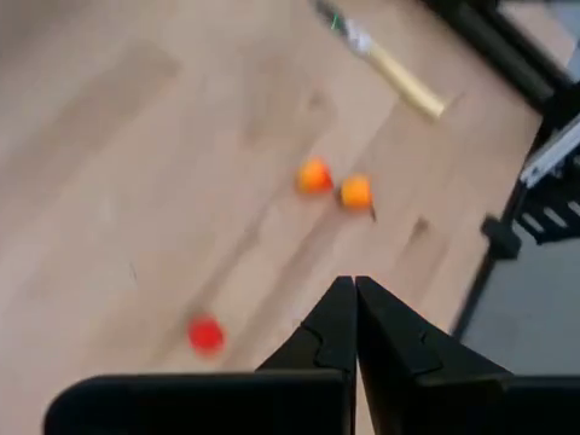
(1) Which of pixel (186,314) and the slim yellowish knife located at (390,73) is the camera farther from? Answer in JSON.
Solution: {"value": "slim yellowish knife located at (390,73)"}
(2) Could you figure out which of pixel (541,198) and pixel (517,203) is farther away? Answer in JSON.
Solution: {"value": "pixel (541,198)"}
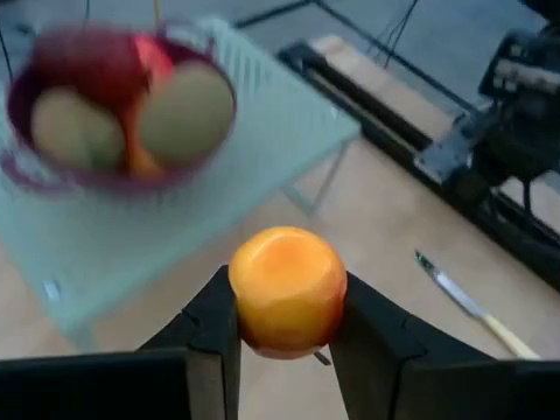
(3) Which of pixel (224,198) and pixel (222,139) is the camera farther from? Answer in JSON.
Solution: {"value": "pixel (224,198)"}
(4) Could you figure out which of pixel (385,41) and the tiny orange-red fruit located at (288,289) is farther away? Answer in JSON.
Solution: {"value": "pixel (385,41)"}
